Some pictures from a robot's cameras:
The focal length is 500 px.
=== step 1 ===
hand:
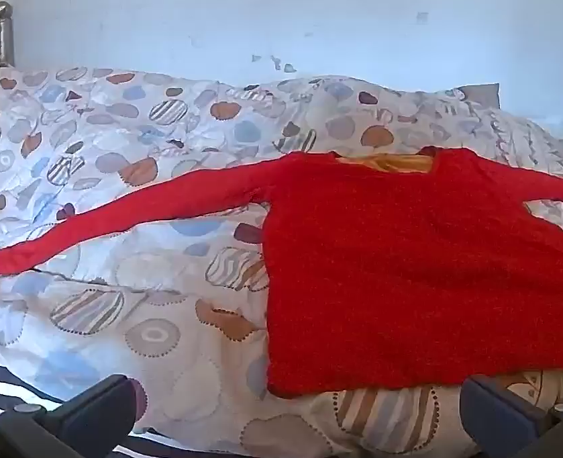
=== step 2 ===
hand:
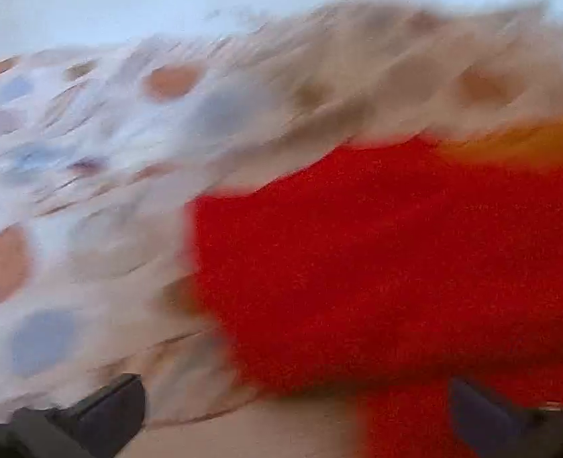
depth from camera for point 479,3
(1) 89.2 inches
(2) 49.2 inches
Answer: 2
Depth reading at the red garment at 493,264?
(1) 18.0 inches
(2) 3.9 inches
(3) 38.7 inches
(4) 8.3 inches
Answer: 4
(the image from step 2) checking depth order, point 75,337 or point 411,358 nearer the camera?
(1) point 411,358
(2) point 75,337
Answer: 1
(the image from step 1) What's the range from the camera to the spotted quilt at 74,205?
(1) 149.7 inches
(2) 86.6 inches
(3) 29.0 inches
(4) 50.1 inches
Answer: 3
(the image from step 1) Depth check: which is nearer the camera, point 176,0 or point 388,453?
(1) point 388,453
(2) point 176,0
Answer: 1
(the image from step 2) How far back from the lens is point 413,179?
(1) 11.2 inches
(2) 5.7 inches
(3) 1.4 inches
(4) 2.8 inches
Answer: 1
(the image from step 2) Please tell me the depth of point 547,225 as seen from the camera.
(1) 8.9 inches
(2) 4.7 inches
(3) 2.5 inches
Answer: 1
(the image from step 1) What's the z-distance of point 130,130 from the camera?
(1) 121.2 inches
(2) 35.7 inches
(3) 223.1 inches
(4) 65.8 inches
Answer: 2
